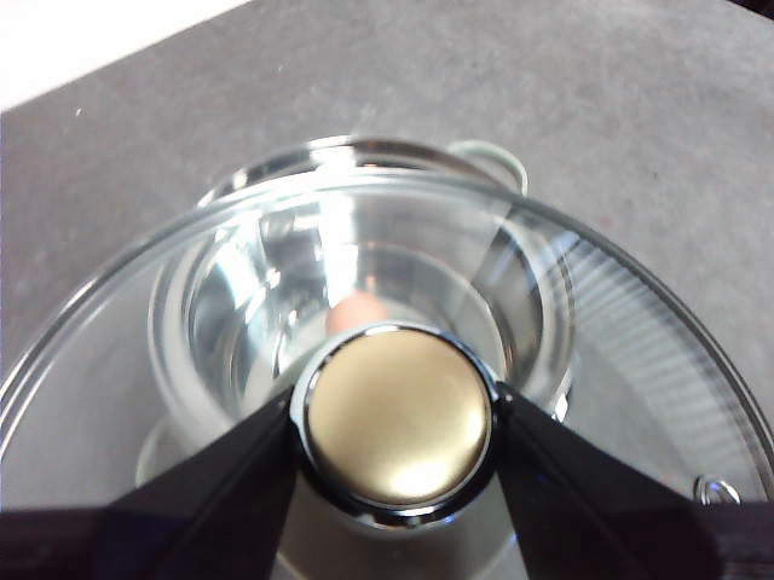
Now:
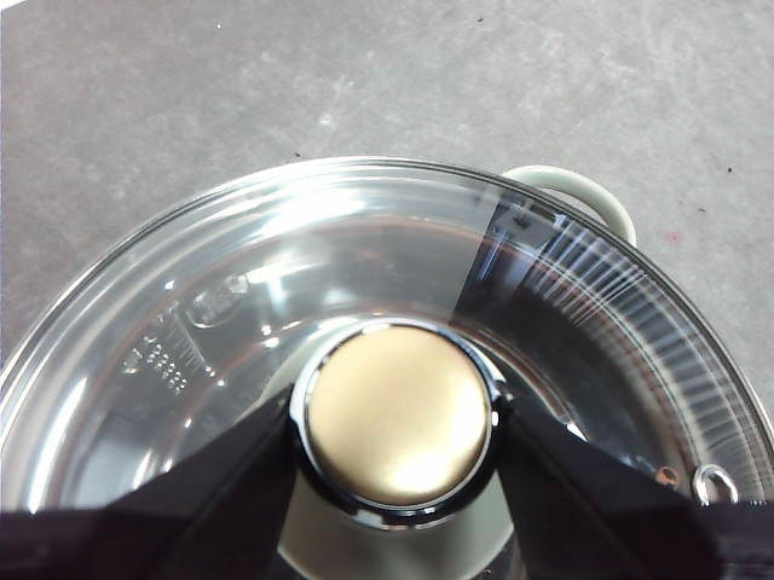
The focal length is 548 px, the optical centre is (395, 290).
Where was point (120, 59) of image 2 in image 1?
[209, 90]
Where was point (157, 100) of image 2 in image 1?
[235, 119]
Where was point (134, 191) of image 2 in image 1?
[218, 178]
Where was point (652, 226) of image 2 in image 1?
[590, 213]
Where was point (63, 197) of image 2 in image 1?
[170, 181]
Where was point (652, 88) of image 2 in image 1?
[602, 117]
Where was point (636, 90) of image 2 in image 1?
[590, 117]
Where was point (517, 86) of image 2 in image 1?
[498, 113]
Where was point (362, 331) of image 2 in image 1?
moved
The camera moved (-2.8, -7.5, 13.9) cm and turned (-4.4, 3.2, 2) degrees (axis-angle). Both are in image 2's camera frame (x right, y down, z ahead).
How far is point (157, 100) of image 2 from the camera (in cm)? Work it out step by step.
In image 1: (235, 119)
Lens distortion: small
Corrected for the turn = (235, 119) rotated by (4.4, -3.2, -2) degrees = (189, 74)
Shift in x = 189 − 157 = 32 px
Pixels from centre = 189 − 395 = -206 px
Depth = (focal length × move right − pixels from centre × move ahead) / shift = (548 × (-2.8) − (-206) × 13.9) / 32 = (-1534.4 − (-2863.4)) / 32 = 1329 / 32 = 41.5 cm
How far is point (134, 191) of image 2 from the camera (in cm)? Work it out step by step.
In image 1: (218, 178)
Lens distortion: small
Corrected for the turn = (218, 178) rotated by (4.4, -3.2, -2) degrees = (175, 138)
Shift in y = 138 − 191 = -53 px
Pixels from centre = 138 − 290 = -152 px
Depth = (focal length × move down − pixels from centre × move ahead) / shift = (548 × (-7.5) − (-152) × 13.9) / (-53) = (-4110 − (-2112.8)) / (-53) = -1997.2 / (-53) = 37.7 cm
